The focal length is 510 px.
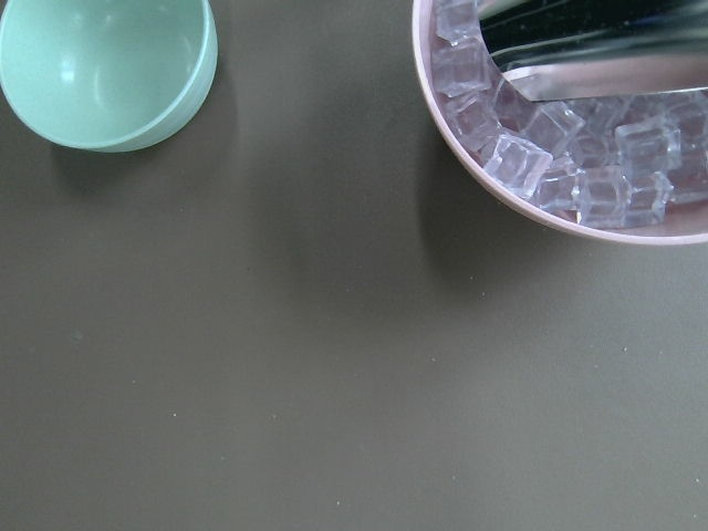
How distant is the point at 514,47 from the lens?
235mm

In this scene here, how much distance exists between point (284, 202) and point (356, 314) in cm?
8.6

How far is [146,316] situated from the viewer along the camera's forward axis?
336mm

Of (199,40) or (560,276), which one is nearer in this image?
(560,276)

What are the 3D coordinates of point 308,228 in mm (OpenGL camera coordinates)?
(-30, 23, -326)

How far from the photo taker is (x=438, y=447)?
303mm

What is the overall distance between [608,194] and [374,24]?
0.18 m

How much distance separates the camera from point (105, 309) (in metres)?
0.34

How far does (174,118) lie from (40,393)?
0.676ft

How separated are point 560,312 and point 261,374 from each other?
18.5cm

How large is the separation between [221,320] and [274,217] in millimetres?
74

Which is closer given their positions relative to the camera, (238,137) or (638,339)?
(638,339)

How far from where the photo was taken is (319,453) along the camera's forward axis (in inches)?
12.30

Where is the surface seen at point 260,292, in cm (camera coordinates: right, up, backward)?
(-6.1, -1.8, -32.7)

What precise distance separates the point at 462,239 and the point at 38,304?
287 millimetres

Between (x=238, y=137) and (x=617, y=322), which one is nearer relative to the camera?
(x=617, y=322)

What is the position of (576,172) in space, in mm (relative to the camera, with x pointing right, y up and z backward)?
(110, 46, -254)

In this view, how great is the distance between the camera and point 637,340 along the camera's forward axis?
292 mm

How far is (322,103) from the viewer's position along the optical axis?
0.33m

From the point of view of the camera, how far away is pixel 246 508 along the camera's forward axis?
0.32 m

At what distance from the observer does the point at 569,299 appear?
0.30 m
